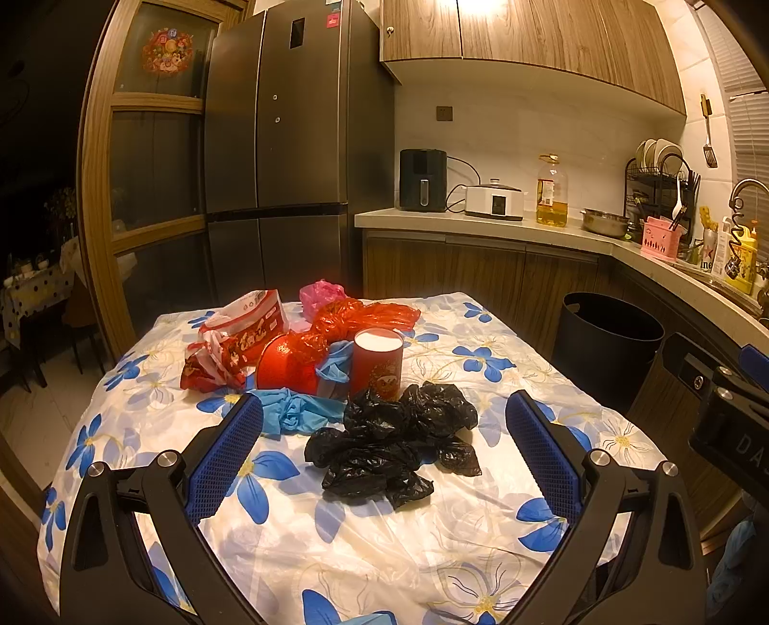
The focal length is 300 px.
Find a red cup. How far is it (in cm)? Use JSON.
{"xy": [378, 350], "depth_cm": 29.6}
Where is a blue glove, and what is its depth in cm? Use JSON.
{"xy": [335, 369], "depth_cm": 30.6}
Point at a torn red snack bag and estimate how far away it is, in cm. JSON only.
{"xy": [239, 326], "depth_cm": 41.8}
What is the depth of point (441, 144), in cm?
135.4
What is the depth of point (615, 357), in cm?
35.7
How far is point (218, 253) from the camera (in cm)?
119.4
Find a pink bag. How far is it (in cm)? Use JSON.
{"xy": [318, 293], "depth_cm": 50.4}
